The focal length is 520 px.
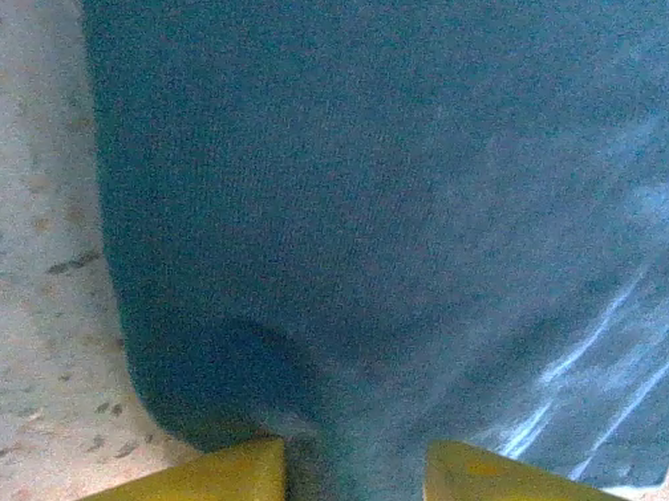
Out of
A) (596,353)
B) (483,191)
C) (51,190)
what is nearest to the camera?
(51,190)

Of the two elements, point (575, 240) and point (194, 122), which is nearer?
point (194, 122)

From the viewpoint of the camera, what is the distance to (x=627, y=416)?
0.461 ft

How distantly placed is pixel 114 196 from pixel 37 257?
0.01 m

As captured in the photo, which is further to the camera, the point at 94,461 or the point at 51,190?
the point at 94,461

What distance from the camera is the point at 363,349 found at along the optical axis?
92 millimetres

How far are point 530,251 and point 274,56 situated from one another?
0.06m

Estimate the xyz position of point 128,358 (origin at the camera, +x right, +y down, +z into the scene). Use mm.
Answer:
(-32, 17, 80)

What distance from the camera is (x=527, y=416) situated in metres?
0.12

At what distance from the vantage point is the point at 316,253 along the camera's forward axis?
8.0cm

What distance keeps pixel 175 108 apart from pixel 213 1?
0.042 ft

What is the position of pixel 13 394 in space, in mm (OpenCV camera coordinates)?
(-48, 21, 77)

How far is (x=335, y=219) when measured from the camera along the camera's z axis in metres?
0.08

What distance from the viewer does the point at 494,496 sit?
68 mm

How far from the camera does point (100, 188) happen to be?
2.60 inches

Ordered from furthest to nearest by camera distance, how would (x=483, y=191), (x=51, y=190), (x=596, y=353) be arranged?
(x=596, y=353) → (x=483, y=191) → (x=51, y=190)

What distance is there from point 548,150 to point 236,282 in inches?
2.19

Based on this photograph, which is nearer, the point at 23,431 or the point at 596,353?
the point at 23,431

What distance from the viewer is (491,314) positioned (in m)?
0.10

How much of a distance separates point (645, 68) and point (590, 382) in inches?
3.00

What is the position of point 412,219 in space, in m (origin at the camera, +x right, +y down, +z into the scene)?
(0.012, -0.005, 0.082)

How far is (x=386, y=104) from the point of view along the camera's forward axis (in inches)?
2.85

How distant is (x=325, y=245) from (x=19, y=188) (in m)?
0.04
